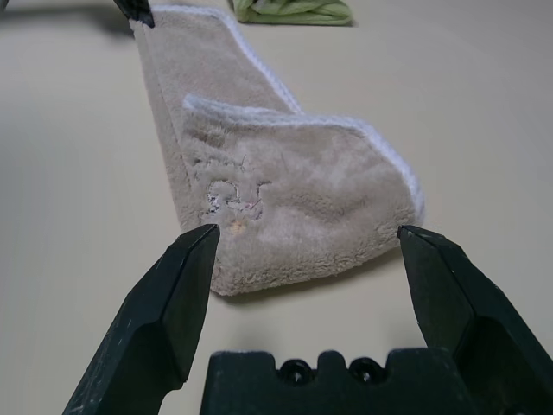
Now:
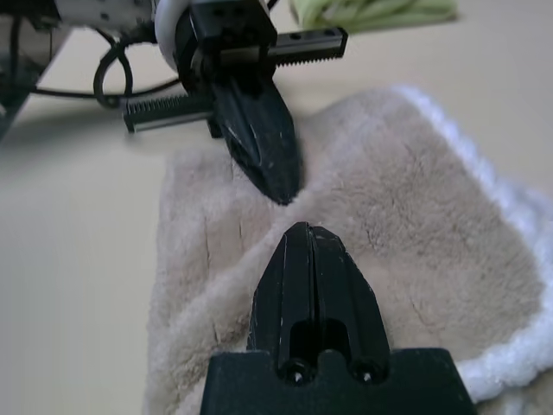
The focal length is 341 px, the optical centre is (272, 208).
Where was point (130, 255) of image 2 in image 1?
[121, 148]
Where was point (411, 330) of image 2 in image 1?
[298, 172]
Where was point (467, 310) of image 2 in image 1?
[326, 164]
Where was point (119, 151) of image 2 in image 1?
[97, 87]
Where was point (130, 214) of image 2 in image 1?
[116, 126]
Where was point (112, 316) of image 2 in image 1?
[115, 179]
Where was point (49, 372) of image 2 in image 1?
[78, 204]
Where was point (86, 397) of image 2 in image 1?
[107, 214]
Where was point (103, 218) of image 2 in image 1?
[94, 127]
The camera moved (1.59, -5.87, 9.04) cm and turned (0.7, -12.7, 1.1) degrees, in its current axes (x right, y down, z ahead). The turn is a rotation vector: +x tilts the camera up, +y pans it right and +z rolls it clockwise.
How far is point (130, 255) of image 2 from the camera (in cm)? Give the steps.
Match in image 1: (121, 148)
Lens distortion: small
With the camera's turn undone = (121, 148) rotated by (-0.7, 12.7, -1.1) degrees = (204, 158)
Shift in y = 158 − 255 = -97 px
Pixels from centre = 158 − 208 = -50 px
Depth = (focal length × move down − pixels from centre × move ahead) / shift = (341 × (-5.87) − (-50) × 9.04) / (-97) = (-2001.67 − (-452)) / (-97) = -1549.67 / (-97) = 16.0 cm
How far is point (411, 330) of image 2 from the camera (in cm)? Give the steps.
Match in image 1: (298, 172)
Lens distortion: small
With the camera's turn undone = (298, 172) rotated by (-0.7, 12.7, -1.1) degrees = (376, 174)
Shift in y = 174 − 330 = -156 px
Pixels from centre = 174 − 208 = -34 px
Depth = (focal length × move down − pixels from centre × move ahead) / shift = (341 × (-5.87) − (-34) × 9.04) / (-156) = (-2001.67 − (-307.36)) / (-156) = -1694.31 / (-156) = 10.9 cm
